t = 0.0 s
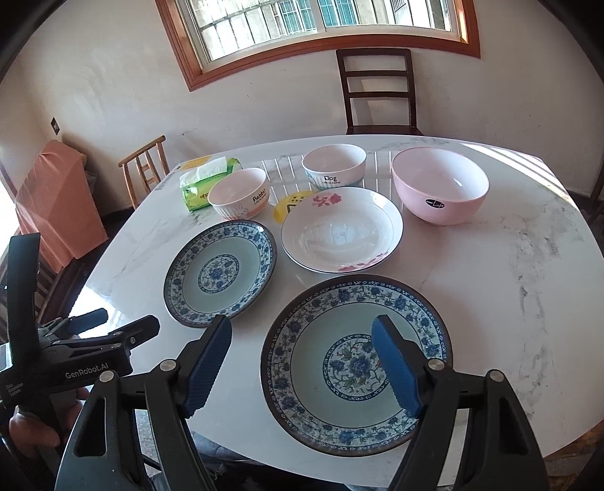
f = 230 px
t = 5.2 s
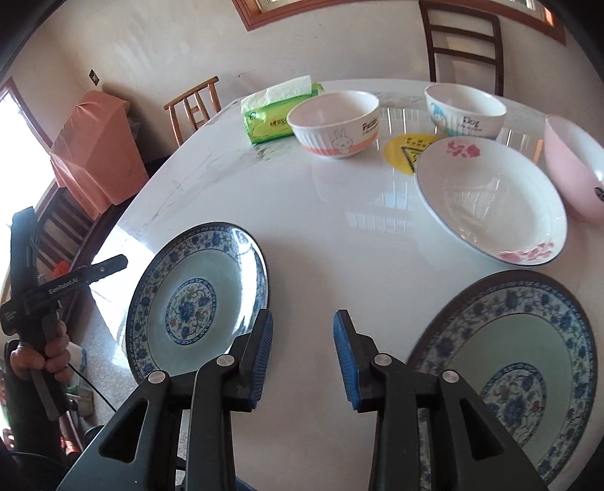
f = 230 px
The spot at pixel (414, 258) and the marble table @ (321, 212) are one hundred four millimetres apart.
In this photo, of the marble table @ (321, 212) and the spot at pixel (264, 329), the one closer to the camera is the spot at pixel (264, 329).
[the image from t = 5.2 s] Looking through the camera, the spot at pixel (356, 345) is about eighty-seven millimetres away.
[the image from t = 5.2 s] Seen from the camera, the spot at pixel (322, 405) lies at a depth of one hundred forty millimetres.
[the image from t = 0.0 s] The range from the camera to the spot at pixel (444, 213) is two hundred forty-seven millimetres.
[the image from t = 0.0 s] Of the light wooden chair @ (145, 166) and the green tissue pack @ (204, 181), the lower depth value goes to the green tissue pack.
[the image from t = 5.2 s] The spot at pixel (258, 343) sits ninety millimetres from the camera.
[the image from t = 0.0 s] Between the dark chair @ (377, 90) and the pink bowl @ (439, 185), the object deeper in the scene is the dark chair.
